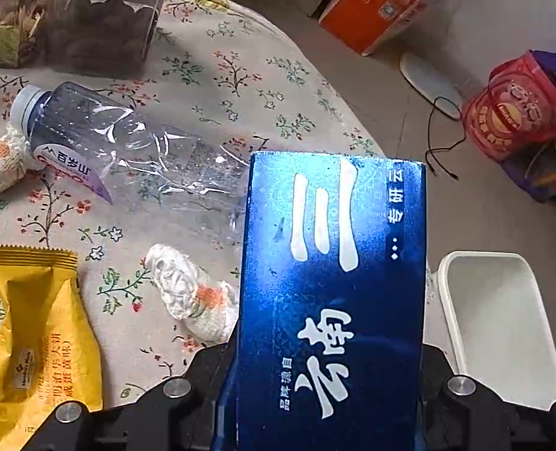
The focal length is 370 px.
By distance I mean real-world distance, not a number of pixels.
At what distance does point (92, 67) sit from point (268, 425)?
296 mm

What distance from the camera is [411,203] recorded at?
0.079m

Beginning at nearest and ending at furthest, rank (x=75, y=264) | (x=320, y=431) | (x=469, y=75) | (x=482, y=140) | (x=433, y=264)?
(x=320, y=431)
(x=75, y=264)
(x=433, y=264)
(x=482, y=140)
(x=469, y=75)

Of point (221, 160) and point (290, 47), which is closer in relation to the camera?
point (221, 160)

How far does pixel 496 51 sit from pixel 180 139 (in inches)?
52.53

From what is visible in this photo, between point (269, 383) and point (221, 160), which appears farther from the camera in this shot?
point (221, 160)

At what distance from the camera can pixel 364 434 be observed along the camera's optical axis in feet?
0.239

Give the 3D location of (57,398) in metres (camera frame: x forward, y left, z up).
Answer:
(0.162, 0.124, -0.093)

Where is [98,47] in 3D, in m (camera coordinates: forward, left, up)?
(0.254, 0.150, 0.143)

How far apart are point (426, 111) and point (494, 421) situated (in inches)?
44.81

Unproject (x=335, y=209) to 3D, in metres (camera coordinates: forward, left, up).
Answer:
(0.081, -0.013, 0.004)

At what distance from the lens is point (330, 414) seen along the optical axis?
75 millimetres

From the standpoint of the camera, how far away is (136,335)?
0.674ft

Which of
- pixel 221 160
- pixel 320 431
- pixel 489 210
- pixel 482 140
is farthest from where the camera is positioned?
pixel 482 140

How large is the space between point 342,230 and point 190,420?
0.181ft

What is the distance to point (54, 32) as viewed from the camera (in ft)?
0.757

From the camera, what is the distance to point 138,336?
0.206 m

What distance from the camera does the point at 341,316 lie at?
0.256ft

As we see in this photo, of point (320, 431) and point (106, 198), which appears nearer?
point (320, 431)

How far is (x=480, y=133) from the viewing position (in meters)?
1.088

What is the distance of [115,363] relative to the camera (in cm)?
19.2

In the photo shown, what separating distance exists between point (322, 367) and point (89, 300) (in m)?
0.177

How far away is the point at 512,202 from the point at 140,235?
1.213 m
